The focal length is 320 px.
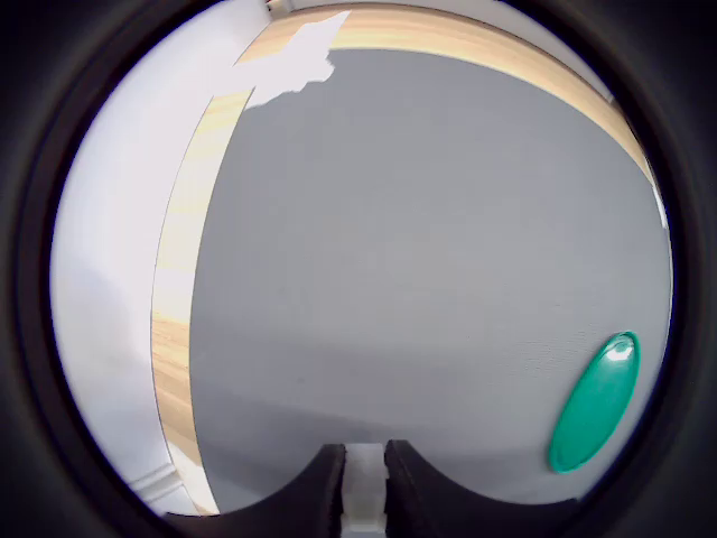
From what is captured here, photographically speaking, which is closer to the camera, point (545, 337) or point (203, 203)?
point (545, 337)

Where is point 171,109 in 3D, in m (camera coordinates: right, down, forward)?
(-0.099, -0.088, 0.100)

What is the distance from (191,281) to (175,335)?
1.11 inches

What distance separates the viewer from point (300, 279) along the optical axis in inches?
4.52

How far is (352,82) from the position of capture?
0.395 feet

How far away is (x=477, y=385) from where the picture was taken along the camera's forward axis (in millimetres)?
104

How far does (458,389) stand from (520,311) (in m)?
0.037

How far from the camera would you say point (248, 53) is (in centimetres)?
13.5

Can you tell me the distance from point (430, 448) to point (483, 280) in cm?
6.8

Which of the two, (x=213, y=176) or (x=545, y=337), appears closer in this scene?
(x=545, y=337)

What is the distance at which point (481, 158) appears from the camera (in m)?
0.110

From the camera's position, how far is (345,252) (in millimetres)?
114

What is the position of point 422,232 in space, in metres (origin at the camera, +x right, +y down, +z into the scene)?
(0.022, -0.016, 0.111)

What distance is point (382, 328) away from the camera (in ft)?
0.361

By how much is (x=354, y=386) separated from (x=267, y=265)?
2.18 inches

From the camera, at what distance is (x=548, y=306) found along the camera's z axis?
0.103 metres

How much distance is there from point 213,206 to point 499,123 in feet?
0.438

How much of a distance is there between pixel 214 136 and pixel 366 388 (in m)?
0.138

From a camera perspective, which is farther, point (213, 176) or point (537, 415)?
point (213, 176)

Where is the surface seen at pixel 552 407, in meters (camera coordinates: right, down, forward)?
(0.084, 0.057, 0.098)

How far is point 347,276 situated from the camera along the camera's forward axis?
11.3 centimetres
